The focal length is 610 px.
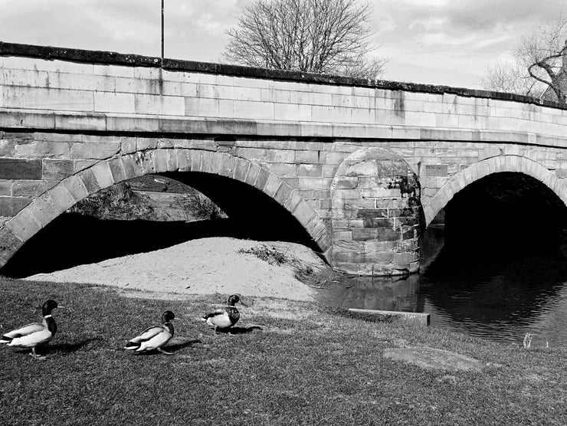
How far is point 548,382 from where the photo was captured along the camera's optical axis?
6234 mm

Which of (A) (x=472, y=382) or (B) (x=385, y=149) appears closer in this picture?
(A) (x=472, y=382)

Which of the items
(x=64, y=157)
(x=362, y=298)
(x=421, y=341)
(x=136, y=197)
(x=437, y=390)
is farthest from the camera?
(x=136, y=197)

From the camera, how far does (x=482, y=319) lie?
1090cm

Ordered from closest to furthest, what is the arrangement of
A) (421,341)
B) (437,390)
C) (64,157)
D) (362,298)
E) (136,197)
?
(437,390) → (421,341) → (64,157) → (362,298) → (136,197)

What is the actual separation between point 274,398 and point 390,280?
27.5ft

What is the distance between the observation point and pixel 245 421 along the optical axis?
15.8ft

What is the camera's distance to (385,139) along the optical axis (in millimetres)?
14055

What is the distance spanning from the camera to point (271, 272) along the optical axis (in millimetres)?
12109

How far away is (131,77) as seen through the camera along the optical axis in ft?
35.1

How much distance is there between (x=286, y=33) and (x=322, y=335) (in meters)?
22.6

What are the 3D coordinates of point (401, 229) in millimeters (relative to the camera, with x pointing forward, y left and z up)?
(13445, -2593, -361)

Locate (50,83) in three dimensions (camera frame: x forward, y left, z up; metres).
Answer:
(9.92, 3.76, 2.09)

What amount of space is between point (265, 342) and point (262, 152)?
615 centimetres

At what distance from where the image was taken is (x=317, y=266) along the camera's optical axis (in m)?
13.5

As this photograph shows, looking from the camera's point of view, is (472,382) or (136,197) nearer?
(472,382)

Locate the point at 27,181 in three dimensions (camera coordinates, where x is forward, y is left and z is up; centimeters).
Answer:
(972, 406, 49)

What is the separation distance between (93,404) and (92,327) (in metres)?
2.12

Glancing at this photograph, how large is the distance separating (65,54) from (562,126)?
605 inches

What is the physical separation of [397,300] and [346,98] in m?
4.54

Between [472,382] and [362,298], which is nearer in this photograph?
[472,382]

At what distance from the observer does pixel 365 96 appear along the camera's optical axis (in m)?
13.7

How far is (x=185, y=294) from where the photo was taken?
31.8ft
